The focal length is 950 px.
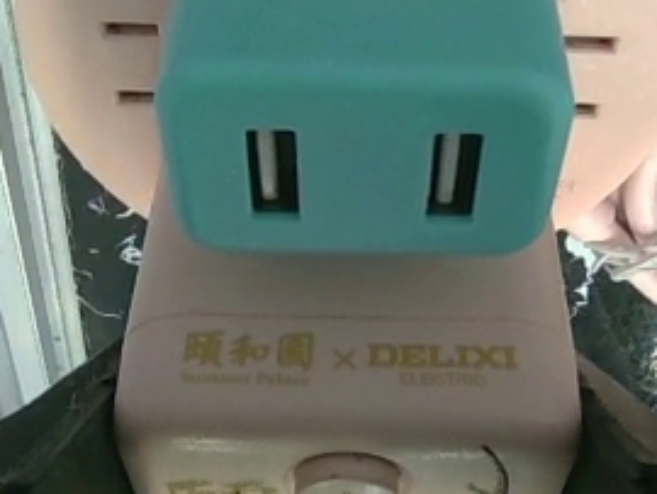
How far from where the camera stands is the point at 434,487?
0.112 m

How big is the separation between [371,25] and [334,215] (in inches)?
0.84

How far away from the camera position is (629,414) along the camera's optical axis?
107 millimetres

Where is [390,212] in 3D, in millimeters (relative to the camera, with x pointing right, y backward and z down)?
(7, -104, -4)

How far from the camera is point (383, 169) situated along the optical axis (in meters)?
0.099

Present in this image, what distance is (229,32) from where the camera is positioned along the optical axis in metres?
0.095

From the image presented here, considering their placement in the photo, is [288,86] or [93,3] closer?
[288,86]

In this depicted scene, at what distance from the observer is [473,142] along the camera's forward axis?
9.9 cm

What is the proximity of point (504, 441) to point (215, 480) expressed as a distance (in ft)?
0.112

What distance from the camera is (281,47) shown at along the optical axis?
3.68 inches

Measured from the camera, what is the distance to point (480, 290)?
0.115 m

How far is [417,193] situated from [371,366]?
22 mm

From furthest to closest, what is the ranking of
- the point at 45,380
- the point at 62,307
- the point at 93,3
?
1. the point at 45,380
2. the point at 62,307
3. the point at 93,3

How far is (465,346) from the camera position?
0.364 ft

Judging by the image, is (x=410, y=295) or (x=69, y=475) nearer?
(x=69, y=475)

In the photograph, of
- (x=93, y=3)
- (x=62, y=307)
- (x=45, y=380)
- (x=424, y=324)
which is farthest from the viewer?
(x=45, y=380)

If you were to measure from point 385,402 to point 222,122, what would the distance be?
36 millimetres

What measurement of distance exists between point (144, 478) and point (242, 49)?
52 millimetres

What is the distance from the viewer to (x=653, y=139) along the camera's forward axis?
15.0 cm

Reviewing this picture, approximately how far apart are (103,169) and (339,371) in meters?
0.067

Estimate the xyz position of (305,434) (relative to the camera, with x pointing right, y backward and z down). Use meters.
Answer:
(-0.002, -0.107, 0.021)

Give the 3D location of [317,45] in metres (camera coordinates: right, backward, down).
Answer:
(-0.001, -0.094, -0.020)
